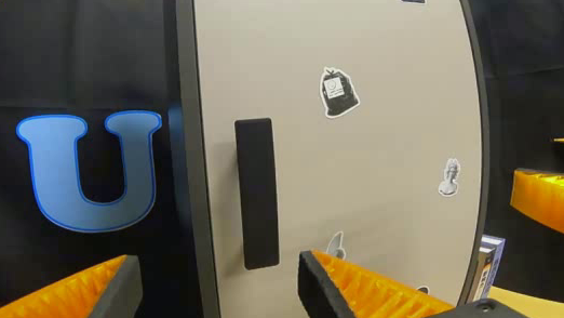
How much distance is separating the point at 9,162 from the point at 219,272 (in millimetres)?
590

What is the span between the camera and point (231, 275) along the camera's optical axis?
1.039ft

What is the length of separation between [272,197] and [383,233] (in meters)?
0.154

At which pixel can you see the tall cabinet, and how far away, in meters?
(322,57), 0.319 meters

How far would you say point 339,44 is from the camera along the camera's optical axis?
324 mm

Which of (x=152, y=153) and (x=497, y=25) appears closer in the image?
(x=152, y=153)

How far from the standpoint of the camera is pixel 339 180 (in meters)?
0.335

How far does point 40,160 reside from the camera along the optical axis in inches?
24.00

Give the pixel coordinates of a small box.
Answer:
(489, 263)

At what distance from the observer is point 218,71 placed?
0.956 feet

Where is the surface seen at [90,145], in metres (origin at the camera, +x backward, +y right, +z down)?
(-0.664, -0.410, -0.020)

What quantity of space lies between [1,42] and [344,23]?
73.5 centimetres

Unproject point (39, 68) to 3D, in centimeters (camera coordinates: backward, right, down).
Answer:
(-59.8, -53.1, -20.7)

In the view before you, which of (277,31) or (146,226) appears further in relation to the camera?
(146,226)

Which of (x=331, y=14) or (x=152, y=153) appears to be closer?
(x=331, y=14)

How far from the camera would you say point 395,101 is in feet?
1.144

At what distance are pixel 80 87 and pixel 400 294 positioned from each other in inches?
29.75

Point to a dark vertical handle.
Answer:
(257, 193)

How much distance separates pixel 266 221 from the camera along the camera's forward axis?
283 millimetres

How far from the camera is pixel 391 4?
0.341 meters
